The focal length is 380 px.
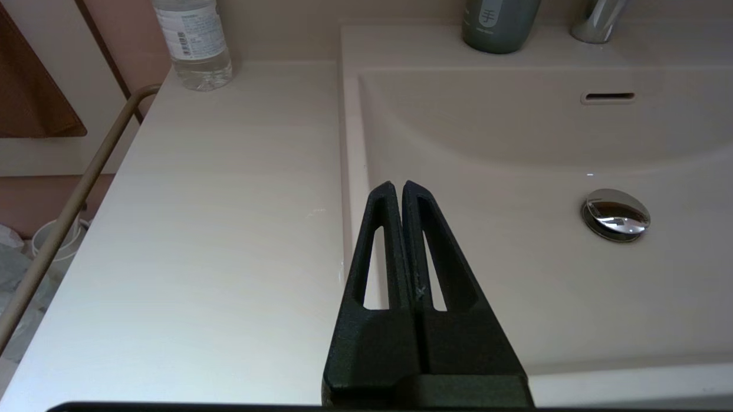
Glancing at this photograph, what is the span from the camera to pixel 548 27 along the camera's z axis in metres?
0.489

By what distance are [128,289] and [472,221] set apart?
1.104ft

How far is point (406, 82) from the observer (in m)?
0.423

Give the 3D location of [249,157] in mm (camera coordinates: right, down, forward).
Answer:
(-122, -50, 398)

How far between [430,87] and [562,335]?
0.937 feet

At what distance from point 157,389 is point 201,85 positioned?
350 mm

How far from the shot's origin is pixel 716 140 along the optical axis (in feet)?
1.570

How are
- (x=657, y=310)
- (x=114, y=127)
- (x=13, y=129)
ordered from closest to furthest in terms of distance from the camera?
(x=657, y=310) < (x=114, y=127) < (x=13, y=129)

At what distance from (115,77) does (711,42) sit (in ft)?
2.534

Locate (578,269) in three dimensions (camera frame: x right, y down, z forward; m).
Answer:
(0.222, 0.067, 0.398)

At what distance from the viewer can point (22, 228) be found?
2.587 feet

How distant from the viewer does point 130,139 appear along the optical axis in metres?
0.524

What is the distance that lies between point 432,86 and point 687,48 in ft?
1.050

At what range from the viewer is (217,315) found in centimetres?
28.6

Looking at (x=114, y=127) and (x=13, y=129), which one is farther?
(x=13, y=129)

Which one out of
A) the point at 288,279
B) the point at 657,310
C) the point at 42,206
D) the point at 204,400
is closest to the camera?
the point at 204,400

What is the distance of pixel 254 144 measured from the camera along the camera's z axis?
41.2 centimetres

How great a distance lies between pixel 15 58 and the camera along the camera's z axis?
0.473 m

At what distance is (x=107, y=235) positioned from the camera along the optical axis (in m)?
0.329

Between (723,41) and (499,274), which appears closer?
(499,274)

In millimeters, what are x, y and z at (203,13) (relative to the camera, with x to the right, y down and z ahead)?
(-176, -208, 411)

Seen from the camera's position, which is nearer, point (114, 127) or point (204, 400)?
point (204, 400)

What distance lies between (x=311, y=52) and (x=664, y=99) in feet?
1.442
